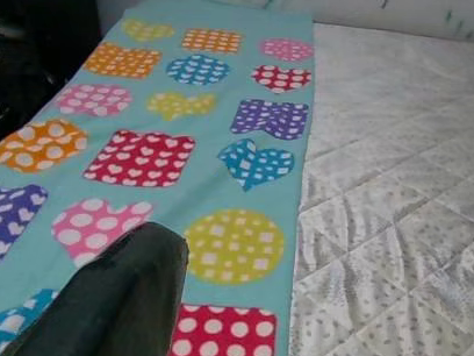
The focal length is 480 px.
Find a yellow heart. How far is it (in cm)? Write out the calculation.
Pixel: (171, 105)
Opposite edges: (148, 105), (214, 105)
Apparent size = 214 - 148 = 66 px
True size ≈ 11.9 cm
Distance = focal length * true size / apparent size = 480 * 11.9 / 66 = 86.5 cm
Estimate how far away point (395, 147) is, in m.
0.865
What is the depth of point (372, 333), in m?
0.545
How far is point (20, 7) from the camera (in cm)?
100.7
